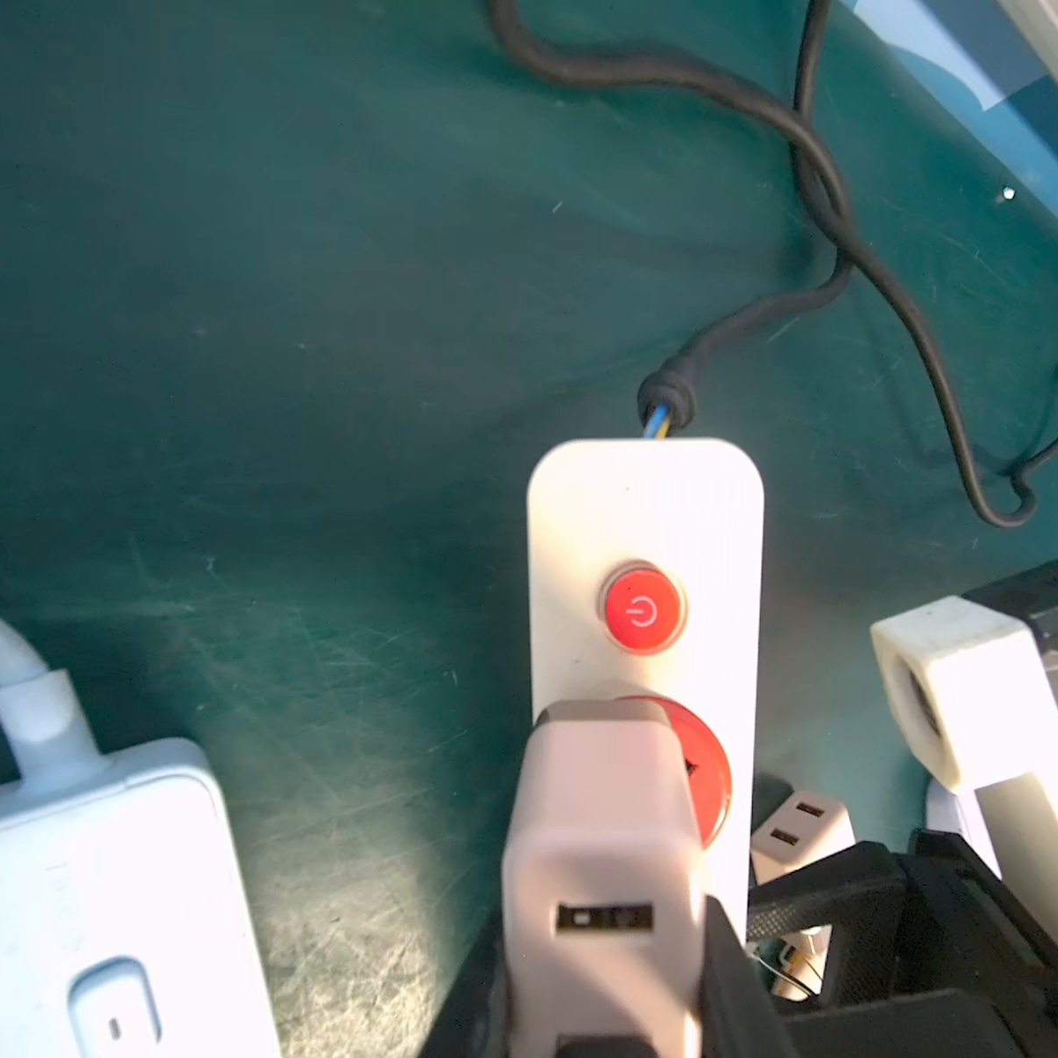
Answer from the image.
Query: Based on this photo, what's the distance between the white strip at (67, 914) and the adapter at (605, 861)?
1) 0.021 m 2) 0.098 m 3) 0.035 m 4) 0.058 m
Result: 2
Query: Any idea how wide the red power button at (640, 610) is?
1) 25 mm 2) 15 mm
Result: 2
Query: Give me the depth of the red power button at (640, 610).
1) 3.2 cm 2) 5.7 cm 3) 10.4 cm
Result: 3
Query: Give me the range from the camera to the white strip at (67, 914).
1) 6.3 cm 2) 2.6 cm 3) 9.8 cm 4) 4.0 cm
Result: 3
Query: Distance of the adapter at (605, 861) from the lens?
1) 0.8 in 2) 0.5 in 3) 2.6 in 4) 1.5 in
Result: 3
